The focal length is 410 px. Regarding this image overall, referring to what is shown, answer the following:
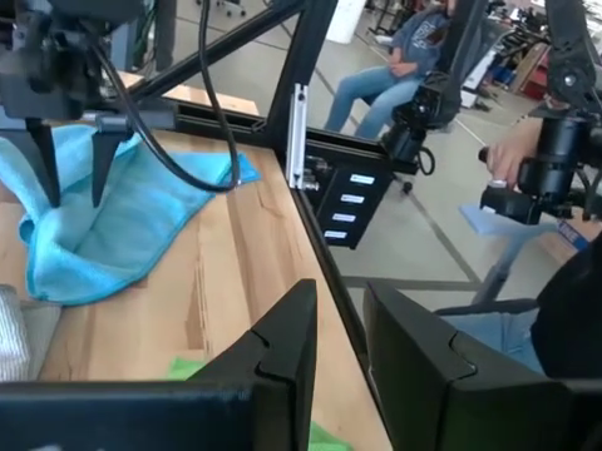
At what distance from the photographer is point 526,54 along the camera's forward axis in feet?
14.33

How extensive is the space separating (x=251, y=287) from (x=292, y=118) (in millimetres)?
288

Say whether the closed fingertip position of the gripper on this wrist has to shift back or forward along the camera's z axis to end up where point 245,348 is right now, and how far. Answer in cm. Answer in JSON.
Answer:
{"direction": "back", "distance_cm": 4.2}

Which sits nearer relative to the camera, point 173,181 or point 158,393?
point 158,393

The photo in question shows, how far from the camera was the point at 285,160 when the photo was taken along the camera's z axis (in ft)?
2.05

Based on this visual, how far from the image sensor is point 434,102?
0.68 meters

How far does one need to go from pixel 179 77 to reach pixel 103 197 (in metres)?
0.22

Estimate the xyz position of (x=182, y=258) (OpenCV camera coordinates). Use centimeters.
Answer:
(-11.5, 3.2, 39.8)

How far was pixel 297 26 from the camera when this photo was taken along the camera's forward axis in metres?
0.54

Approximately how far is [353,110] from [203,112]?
2.18 metres

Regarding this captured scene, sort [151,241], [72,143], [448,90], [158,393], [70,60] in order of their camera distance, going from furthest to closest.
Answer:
[448,90], [72,143], [151,241], [70,60], [158,393]

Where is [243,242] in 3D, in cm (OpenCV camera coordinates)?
(-6.2, 1.9, 44.7)

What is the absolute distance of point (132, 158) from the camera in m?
0.48

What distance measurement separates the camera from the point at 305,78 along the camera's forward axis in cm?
58.0

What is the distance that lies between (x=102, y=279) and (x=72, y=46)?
0.18 m

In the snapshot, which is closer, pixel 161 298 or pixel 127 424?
pixel 127 424

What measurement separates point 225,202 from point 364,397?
0.904 ft

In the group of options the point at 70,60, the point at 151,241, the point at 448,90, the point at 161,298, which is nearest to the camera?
the point at 70,60

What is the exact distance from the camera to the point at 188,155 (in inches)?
20.91

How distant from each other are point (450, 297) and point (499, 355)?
1.98 m

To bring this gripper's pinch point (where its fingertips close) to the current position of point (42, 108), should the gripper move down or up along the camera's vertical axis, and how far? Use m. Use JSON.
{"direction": "up", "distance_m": 0.103}

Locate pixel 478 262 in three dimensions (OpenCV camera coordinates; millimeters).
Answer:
(997, 207, 2253)

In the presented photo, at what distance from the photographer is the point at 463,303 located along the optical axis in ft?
6.23

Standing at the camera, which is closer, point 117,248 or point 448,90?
point 117,248

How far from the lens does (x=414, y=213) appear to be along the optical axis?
2.45 meters

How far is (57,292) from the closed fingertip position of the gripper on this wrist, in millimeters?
283

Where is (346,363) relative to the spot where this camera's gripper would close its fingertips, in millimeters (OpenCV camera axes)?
(29, 103, 250)
